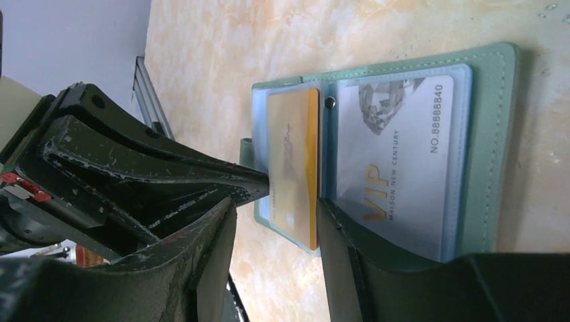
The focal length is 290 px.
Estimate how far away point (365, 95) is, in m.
0.13
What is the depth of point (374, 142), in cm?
12.7
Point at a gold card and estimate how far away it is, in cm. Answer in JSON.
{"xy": [289, 168], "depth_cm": 17.1}
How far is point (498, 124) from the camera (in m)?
0.09
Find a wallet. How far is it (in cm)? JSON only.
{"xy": [495, 134], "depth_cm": 9.5}
